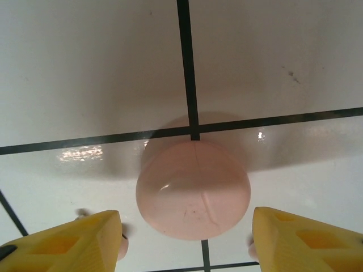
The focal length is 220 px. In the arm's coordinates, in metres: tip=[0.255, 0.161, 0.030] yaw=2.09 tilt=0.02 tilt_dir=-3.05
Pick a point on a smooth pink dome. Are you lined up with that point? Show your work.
Smooth pink dome: at (193, 190)
Where the gripper would land: (186, 218)
Error right in the image ~ 0.003 m
Error up in the image ~ 0.016 m
Image right, in the arm's axes = (cos(yaw), sin(yaw)) = (cos(2.09), sin(2.09)) = (-0.496, 0.868)
Image up, in the arm's axes = (-sin(yaw), cos(yaw)) = (-0.868, -0.496)
Move = error right * image right + error up * image up = 0.003 * (-0.496, 0.868) + 0.016 * (-0.868, -0.496) = (-0.015, -0.005) m
New position = tip + move = (0.255, 0.161) + (-0.015, -0.005) = (0.240, 0.156) m
Length of the move = sqrt((-0.015)**2 + (-0.005)**2) = 0.016 m
Lined up (within 0.02 m)? 0.016 < 0.02, so yes
